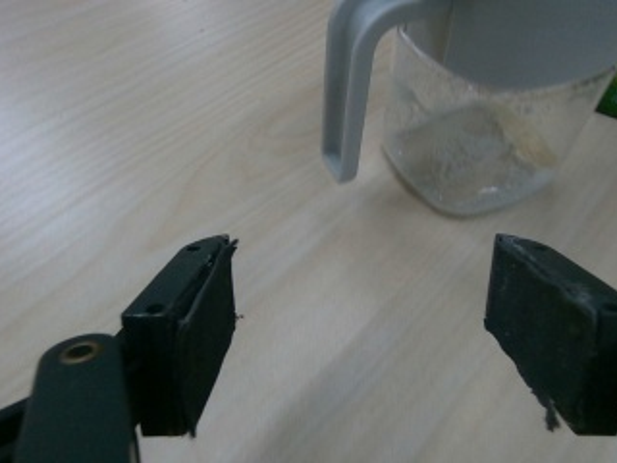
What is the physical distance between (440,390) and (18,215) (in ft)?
0.661

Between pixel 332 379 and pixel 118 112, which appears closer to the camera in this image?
pixel 332 379

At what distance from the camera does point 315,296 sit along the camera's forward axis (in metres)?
0.167

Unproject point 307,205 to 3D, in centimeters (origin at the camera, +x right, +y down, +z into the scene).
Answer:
(0.0, -1.2, 19.6)

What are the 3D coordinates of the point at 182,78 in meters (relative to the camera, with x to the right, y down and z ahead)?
(-0.079, -0.097, 0.267)

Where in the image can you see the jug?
(479, 136)

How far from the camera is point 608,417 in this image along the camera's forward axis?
6.8 centimetres

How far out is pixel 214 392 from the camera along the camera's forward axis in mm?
147

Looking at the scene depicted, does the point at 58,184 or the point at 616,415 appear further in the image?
the point at 58,184

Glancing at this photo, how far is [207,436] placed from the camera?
138 mm

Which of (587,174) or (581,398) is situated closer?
(581,398)

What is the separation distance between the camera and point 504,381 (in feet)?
0.466

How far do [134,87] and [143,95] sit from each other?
1.1cm

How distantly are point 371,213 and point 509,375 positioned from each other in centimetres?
8.7

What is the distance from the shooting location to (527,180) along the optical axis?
18.8cm

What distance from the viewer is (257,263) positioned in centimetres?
17.8

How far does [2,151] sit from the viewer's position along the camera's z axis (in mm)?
231

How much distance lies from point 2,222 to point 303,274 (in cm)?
14.4
